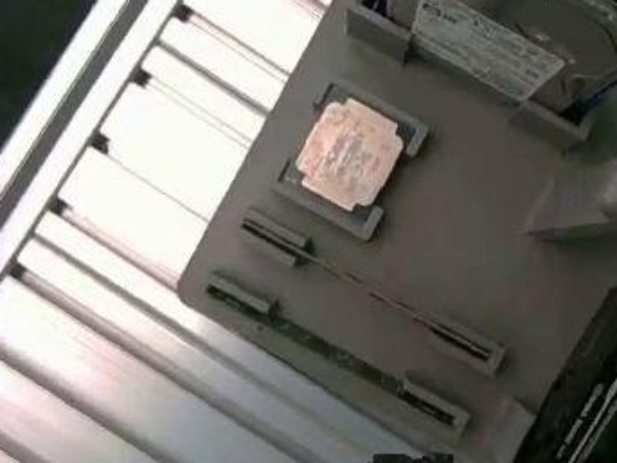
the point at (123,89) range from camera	38.5 cm
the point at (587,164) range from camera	34.9 cm
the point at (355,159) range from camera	34.7 cm
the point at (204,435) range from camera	37.2 cm
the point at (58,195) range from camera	38.3 cm
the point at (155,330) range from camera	37.7 cm
